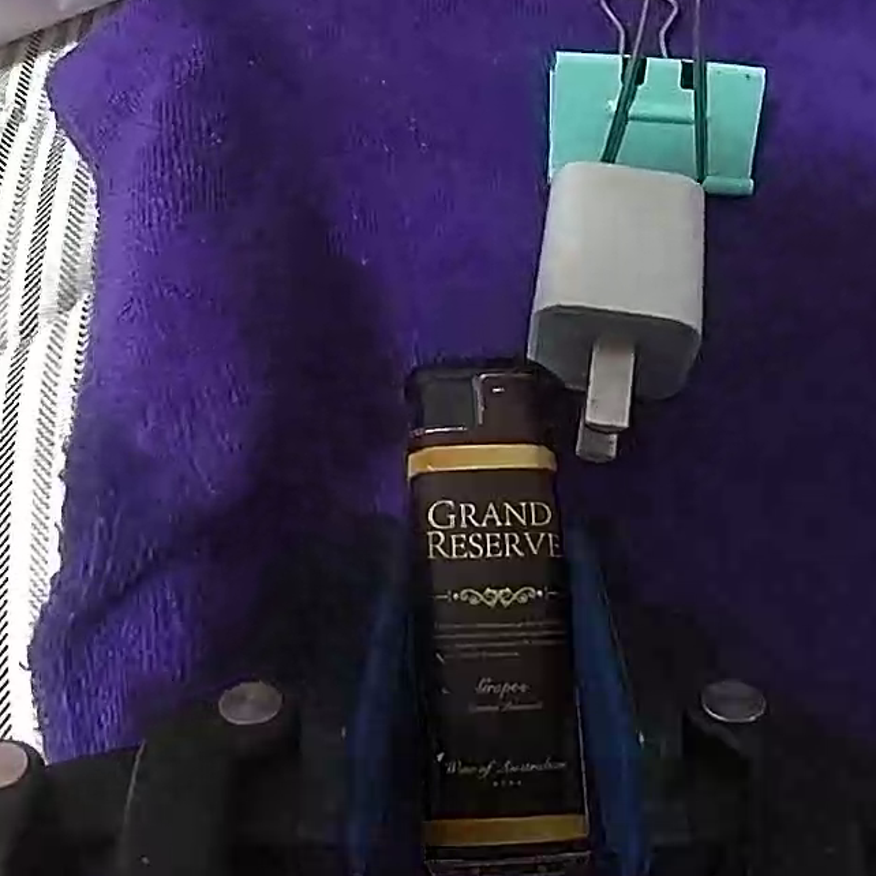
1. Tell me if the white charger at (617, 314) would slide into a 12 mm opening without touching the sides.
no
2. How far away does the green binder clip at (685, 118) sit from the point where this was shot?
approximately 153 mm
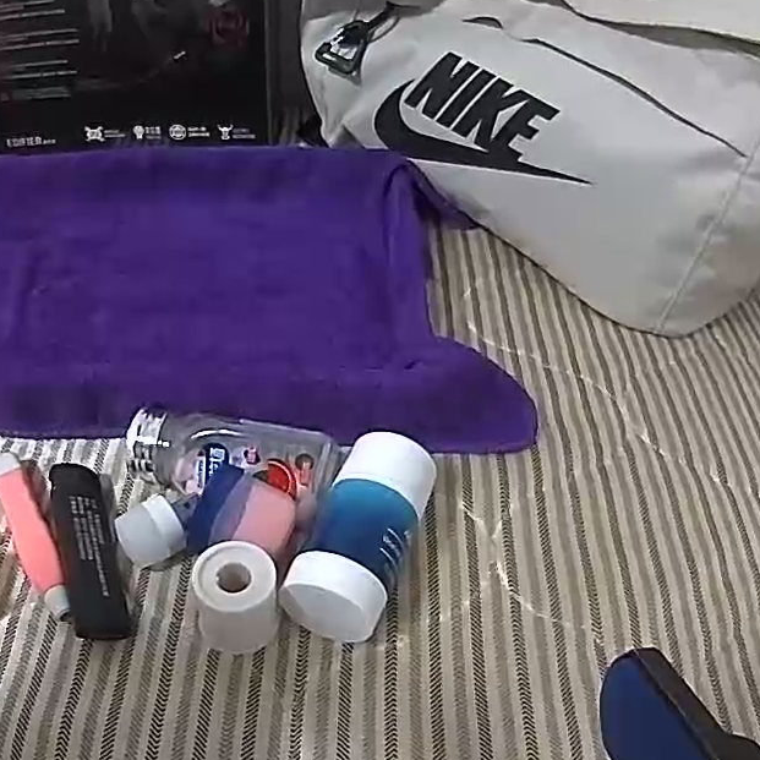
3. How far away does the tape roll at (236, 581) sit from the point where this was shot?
approximately 259 mm
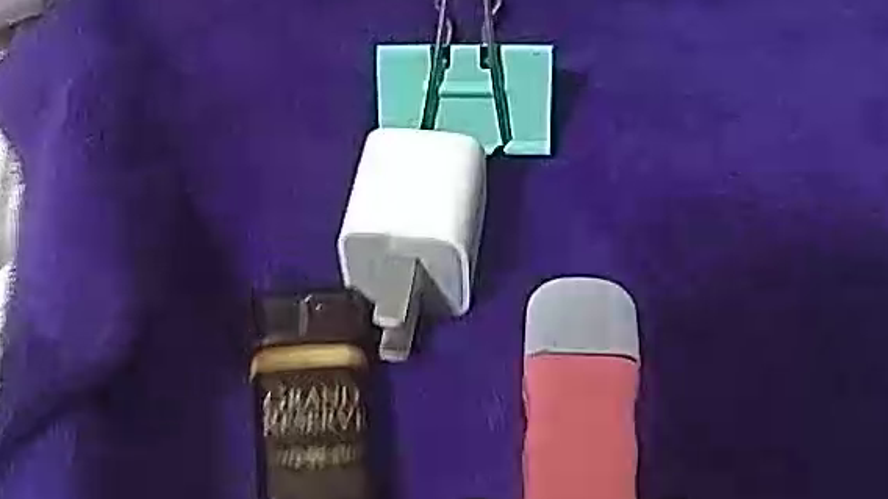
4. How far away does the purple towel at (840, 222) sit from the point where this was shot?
approximately 225 mm
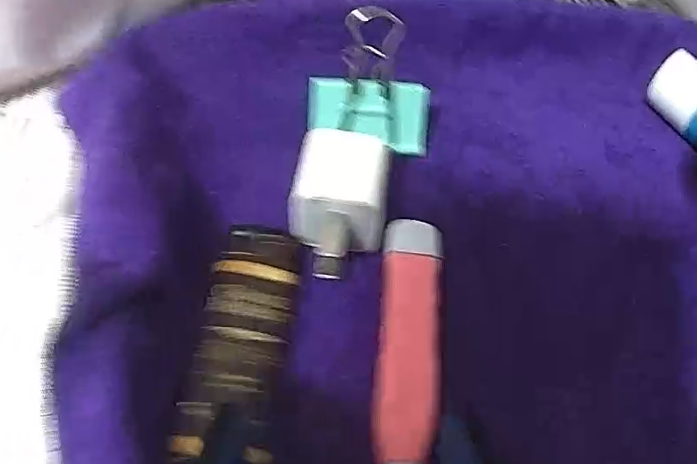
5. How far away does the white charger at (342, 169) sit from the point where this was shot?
approximately 160 mm
